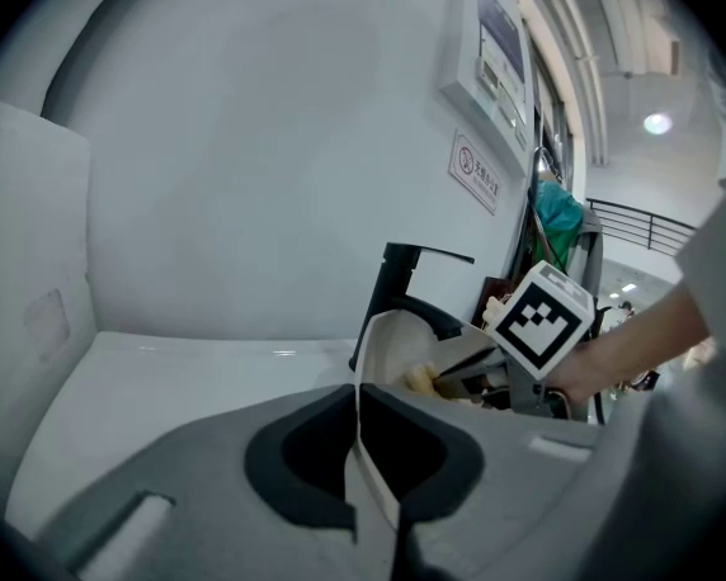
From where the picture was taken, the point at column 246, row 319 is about 24 centimeters away.
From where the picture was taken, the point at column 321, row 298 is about 30 centimeters away.
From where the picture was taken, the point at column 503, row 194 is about 49 centimeters away.
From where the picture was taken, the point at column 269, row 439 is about 5 centimeters away.
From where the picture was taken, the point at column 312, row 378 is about 22 centimeters away.
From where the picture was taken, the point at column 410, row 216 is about 34 centimeters away.
